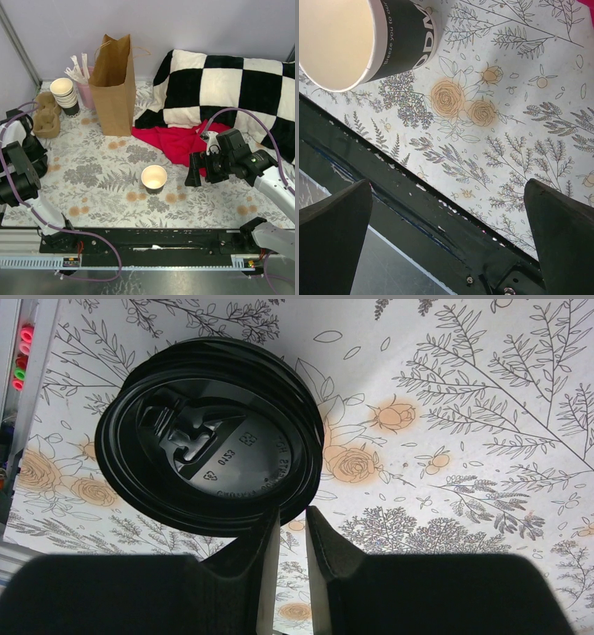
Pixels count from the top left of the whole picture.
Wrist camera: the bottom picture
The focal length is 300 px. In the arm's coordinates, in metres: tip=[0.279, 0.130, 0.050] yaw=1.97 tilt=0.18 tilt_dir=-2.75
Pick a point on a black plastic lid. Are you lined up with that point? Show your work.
Black plastic lid: at (210, 460)
Going straight down, the gripper lands at: (294, 503)
Error right in the image ≈ -0.039 m
Error up in the image ≈ 0.023 m
Image right, in the arm's axes = (cos(yaw), sin(yaw)) = (cos(1.97), sin(1.97)) = (-0.389, 0.921)
Image up, in the arm's axes = (-sin(yaw), cos(yaw)) = (-0.921, -0.389)
Move = error right * image right + error up * image up = -0.039 * (-0.389, 0.921) + 0.023 * (-0.921, -0.389) = (-0.006, -0.045) m
New position = tip + move = (0.279, 0.130) + (-0.006, -0.045) = (0.273, 0.085) m
Length of the move = sqrt((-0.006)^2 + (-0.045)^2) = 0.045 m
Lined up (within 0.02 m)? 0.045 >= 0.02, so no
